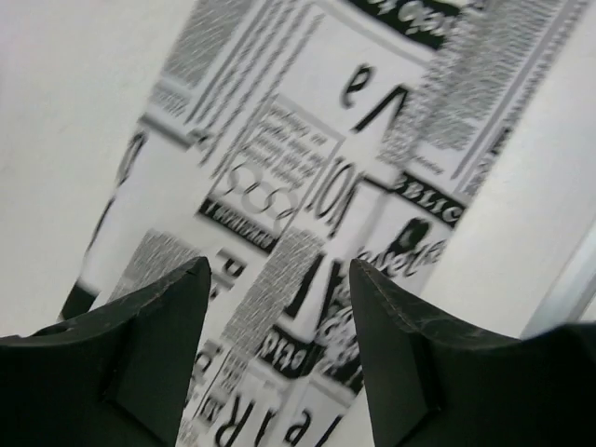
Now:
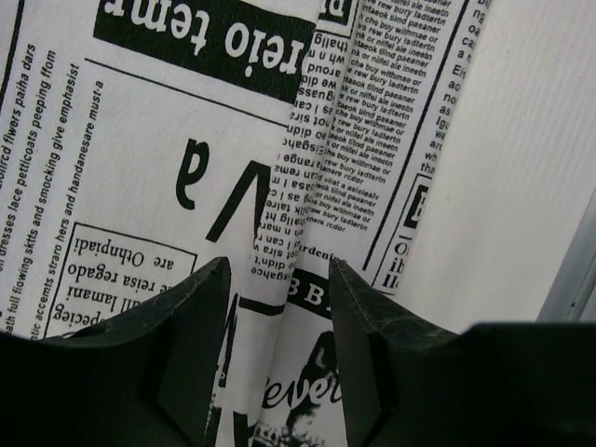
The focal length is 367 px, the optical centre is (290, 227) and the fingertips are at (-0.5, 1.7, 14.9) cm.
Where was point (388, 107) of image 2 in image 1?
[495, 73]
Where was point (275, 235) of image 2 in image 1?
[399, 137]
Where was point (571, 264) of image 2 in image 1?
out of view
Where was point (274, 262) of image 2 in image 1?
[393, 154]
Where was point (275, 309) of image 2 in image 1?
[384, 189]
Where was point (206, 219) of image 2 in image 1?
[356, 115]
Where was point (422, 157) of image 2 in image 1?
[509, 108]
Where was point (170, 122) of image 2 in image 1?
[354, 50]
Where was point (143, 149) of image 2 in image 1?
[332, 62]
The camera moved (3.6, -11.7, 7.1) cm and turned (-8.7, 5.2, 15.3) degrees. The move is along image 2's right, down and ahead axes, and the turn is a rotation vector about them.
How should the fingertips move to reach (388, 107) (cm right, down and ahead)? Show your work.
Same point in image 1: (495, 73)
Lens distortion: small
Corrected for the turn = (495, 73) rotated by (8.7, -5.2, -15.3) degrees = (413, -37)
Shift in y = -37 - 107 = -144 px
Pixels from centre = -37 - 227 = -264 px
Depth = (focal length * move down - pixels from centre * move ahead) / shift = (367 * (-11.7) - (-264) * 7.1) / (-144) = (-4293.9 - (-1874.4)) / (-144) = -2419.5 / (-144) = 16.8 cm
Right of the camera = (x - centre x) * depth / focal length = (388 - 290) * 16.8 / 367 = 4.5 cm
Down from the camera = (y - centre y) * depth / focal length = (107 - 227) * 16.8 / 367 = -5.5 cm
From the fingertips = (right, down, depth) - fingertips = (4.5, -5.5, 16.8) - (-0.5, 1.7, 14.9) = (5.0, -7.2, 1.9) cm
Between the fingers? no
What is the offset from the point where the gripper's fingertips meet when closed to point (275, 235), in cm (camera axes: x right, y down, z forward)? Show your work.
Same point in image 1: (399, 137)
Lens distortion: small
Corrected for the turn = (399, 137) rotated by (8.7, -5.2, -15.3) degrees = (333, 56)
Shift in y = 56 - 235 = -179 px
Pixels from centre = 56 - 227 = -171 px
Depth = (focal length * move down - pixels from centre * move ahead) / shift = (367 * (-11.7) - (-171) * 7.1) / (-179) = (-4293.9 - (-1214.1)) / (-179) = -3079.8 / (-179) = 17.2 cm
Right of the camera = (x - centre x) * depth / focal length = (275 - 290) * 17.2 / 367 = -0.7 cm
Down from the camera = (y - centre y) * depth / focal length = (235 - 227) * 17.2 / 367 = 0.4 cm
From the fingertips = (right, down, depth) - fingertips = (-0.7, 0.4, 17.2) - (-0.5, 1.7, 14.9) = (-0.2, -1.3, 2.3) cm
Between the fingers? no
